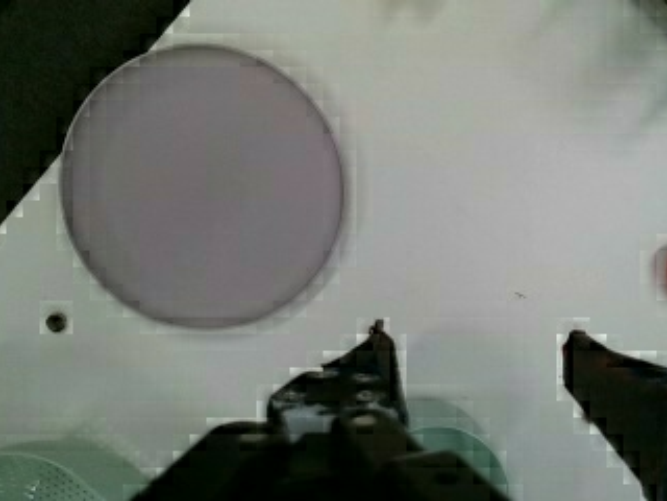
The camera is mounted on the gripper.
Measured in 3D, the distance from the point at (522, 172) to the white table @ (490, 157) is 1.2 inches.
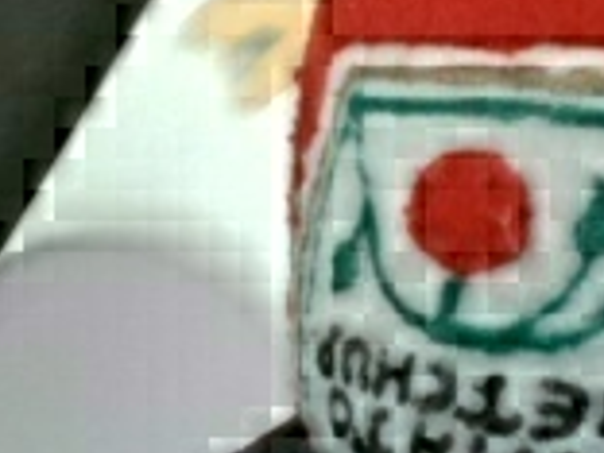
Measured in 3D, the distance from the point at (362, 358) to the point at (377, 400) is 0.2 inches.
